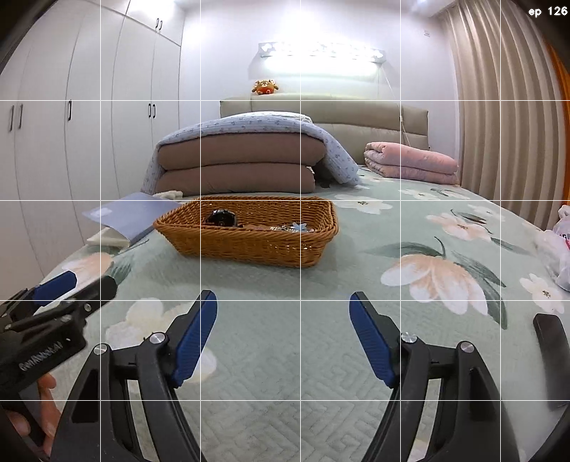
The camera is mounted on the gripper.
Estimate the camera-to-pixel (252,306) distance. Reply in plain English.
In this image, the depth of pixel (252,306) is roughly 0.238 meters.
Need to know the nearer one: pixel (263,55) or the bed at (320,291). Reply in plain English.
In the comparison between pixel (263,55) and the bed at (320,291), the closer to the camera is the bed at (320,291).
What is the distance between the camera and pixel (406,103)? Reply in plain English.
Pixel (406,103) sits 1.589 meters from the camera.
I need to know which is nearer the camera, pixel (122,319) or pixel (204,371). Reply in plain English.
From the camera's viewpoint, the closer of pixel (122,319) and pixel (204,371) is pixel (204,371).
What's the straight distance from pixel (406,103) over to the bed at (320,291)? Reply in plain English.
The direct distance between pixel (406,103) and the bed at (320,291) works out to 2.214 meters.
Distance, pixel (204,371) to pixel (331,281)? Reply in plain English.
Taking depth into account, pixel (204,371) and pixel (331,281) are 0.190 meters apart.
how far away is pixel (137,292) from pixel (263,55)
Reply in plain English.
From pixel (263,55) to pixel (137,292) it is 2.184 meters.
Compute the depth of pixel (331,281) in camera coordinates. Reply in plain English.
Relative to the camera, pixel (331,281) sits at a depth of 0.280 meters.
